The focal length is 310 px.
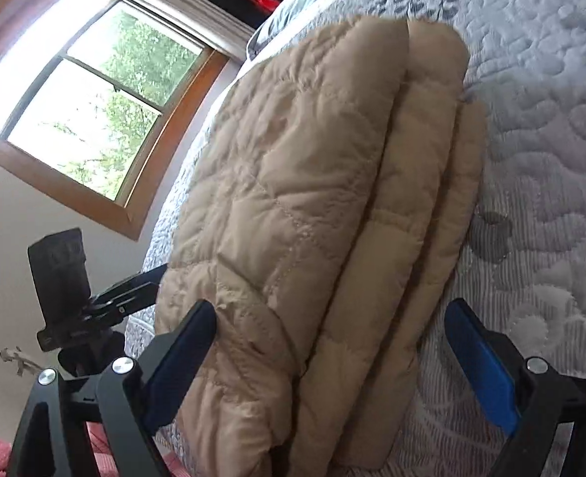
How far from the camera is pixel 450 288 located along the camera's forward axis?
0.420 ft

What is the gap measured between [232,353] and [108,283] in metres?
1.670

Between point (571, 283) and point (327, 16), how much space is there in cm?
55.7

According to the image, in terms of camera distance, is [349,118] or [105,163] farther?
[105,163]

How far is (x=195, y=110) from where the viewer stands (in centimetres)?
183.0

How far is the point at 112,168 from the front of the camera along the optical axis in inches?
63.09

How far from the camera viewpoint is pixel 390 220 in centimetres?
11.4

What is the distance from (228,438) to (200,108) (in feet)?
6.798

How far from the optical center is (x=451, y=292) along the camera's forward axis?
12.7 cm

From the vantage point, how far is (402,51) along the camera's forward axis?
10.4 cm

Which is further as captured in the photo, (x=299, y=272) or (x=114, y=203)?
(x=114, y=203)

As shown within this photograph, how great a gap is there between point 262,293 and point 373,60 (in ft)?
0.329

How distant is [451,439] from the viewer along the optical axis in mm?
98

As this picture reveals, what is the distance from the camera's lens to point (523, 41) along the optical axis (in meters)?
0.121

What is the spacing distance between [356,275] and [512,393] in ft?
0.235

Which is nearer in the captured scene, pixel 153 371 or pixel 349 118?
pixel 153 371

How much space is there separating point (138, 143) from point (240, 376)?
1.982 meters

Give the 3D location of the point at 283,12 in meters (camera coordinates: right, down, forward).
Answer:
(-0.067, -0.885, 0.967)

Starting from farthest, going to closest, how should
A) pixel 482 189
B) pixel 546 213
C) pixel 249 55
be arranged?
pixel 249 55
pixel 482 189
pixel 546 213

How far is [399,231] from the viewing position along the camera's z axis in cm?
11.3

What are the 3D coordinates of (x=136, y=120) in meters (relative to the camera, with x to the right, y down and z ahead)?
(-1.047, -0.743, 1.706)

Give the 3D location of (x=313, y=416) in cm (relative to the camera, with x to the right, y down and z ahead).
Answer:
(0.6, 7.4, 11.1)

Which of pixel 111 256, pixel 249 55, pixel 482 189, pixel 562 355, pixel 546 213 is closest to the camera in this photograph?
pixel 562 355
